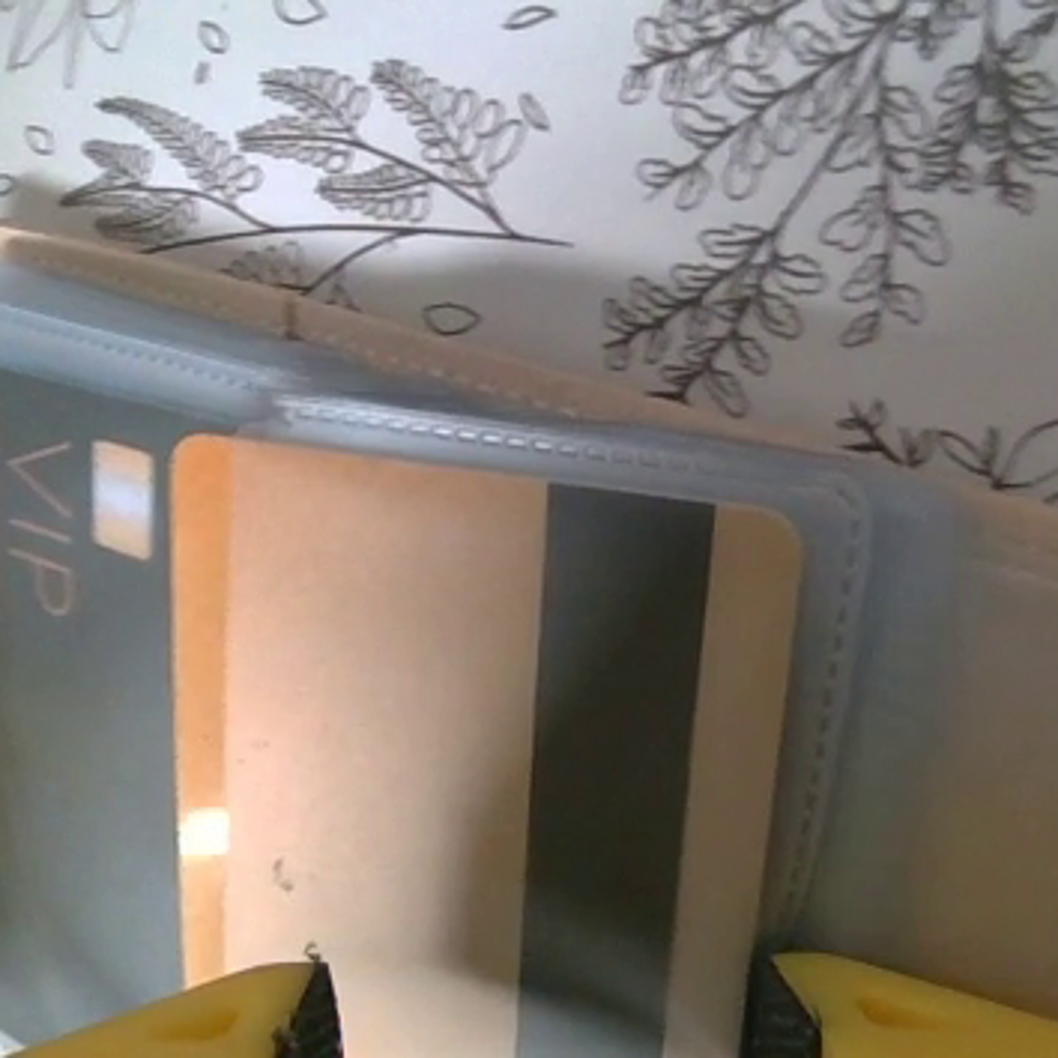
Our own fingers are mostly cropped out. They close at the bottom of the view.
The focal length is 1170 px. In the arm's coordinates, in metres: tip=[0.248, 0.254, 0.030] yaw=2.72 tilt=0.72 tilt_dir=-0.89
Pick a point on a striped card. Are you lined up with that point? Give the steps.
Striped card: at (461, 745)
Where the gripper would land if lowered vertically: (560, 1002)
Error right in the picture ≈ -0.008 m
Error up in the picture ≈ 0.022 m
Picture right, in the arm's axes = (cos(yaw), sin(yaw)) = (cos(2.72), sin(2.72)) = (-0.912, 0.409)
Picture up, in the arm's axes = (-sin(yaw), cos(yaw)) = (-0.409, -0.912)
Move = error right · picture right + error up · picture up = -0.008 · (-0.912, 0.409) + 0.022 · (-0.409, -0.912) = (-0.002, -0.023) m
New position = tip + move = (0.248, 0.254) + (-0.002, -0.023) = (0.246, 0.231) m
Distance to move = √((-0.002)² + (-0.023)²) = 0.023 m
Lined up (within 0.02 m)? 0.023 ≥ 0.02, so no
